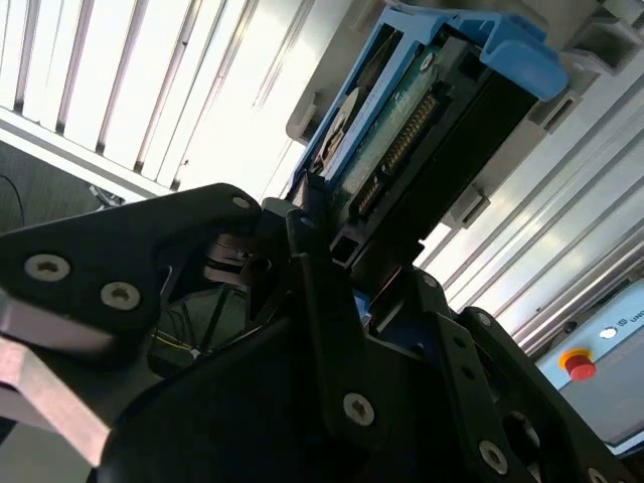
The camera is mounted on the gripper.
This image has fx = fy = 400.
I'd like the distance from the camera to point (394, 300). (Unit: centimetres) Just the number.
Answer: 12.8
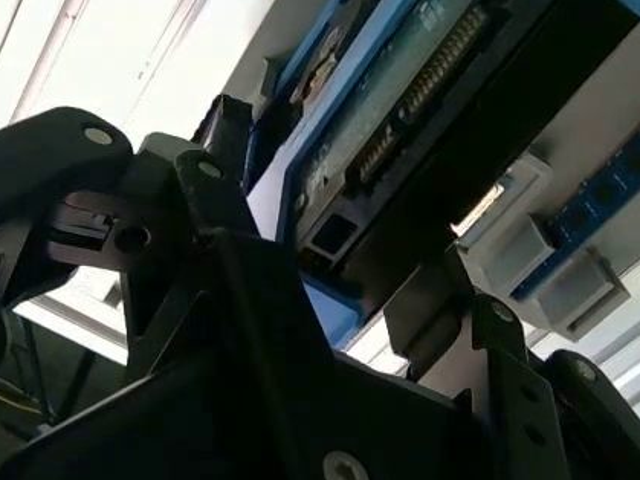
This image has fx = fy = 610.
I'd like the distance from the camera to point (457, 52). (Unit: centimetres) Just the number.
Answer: 9.6
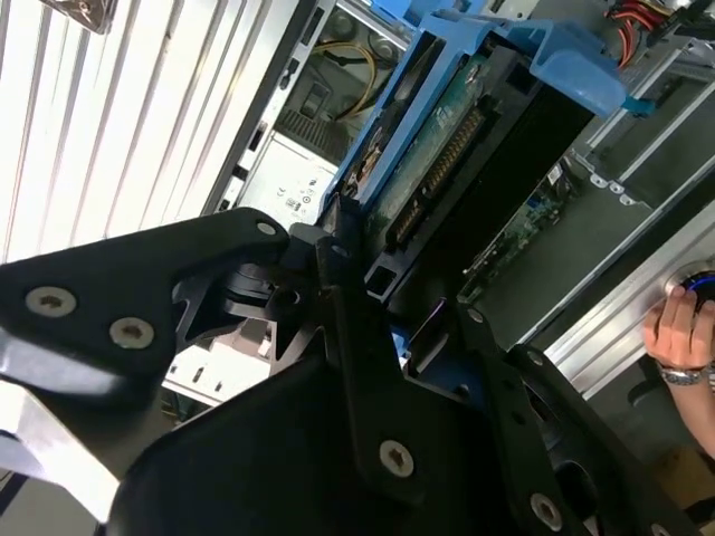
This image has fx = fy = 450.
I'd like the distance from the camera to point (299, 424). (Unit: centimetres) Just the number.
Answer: 7.0
